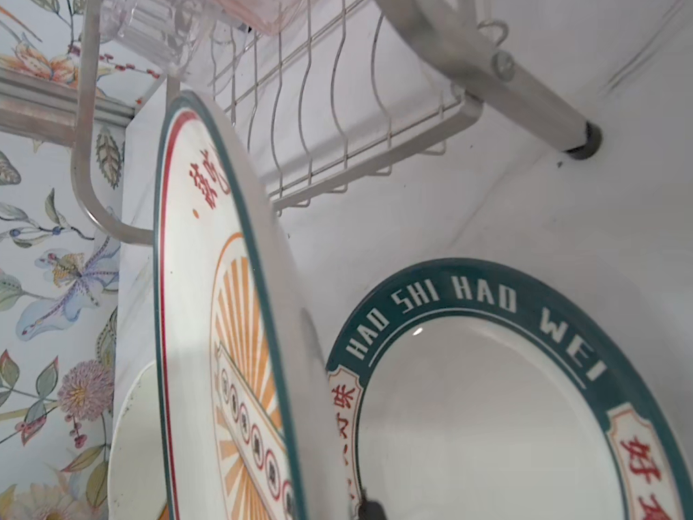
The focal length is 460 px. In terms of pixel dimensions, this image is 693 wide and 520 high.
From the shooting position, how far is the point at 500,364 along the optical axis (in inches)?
8.71

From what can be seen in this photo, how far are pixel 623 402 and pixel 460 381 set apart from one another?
0.08 meters

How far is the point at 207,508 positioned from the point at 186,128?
15.1 cm

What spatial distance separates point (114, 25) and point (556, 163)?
0.32 metres

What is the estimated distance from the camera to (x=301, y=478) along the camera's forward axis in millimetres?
61

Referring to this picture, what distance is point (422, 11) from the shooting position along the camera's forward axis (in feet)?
0.44

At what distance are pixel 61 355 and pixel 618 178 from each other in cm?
80.9

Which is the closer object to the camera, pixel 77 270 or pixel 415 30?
pixel 415 30

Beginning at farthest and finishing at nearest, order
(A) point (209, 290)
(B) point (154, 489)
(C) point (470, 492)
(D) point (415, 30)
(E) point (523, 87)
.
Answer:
(B) point (154, 489) > (C) point (470, 492) > (A) point (209, 290) > (E) point (523, 87) > (D) point (415, 30)

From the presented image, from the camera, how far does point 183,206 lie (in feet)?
0.61

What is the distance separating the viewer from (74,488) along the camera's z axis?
0.72 meters

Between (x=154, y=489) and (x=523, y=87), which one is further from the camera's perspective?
(x=154, y=489)

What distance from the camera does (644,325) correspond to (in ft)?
0.62

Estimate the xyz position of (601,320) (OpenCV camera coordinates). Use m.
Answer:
(0.112, 0.025, 0.203)

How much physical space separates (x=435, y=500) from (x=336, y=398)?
80mm

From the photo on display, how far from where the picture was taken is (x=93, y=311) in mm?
776

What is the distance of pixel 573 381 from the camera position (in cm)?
19.1

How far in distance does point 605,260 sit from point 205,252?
0.17m

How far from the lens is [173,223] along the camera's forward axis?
0.644 feet

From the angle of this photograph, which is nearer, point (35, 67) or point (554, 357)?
point (554, 357)

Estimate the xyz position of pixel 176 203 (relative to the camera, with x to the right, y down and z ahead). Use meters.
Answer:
(-0.070, -0.022, 0.188)

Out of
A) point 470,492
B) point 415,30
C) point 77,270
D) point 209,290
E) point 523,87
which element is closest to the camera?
point 415,30

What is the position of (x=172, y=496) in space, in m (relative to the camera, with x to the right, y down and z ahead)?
(-0.083, 0.105, 0.216)
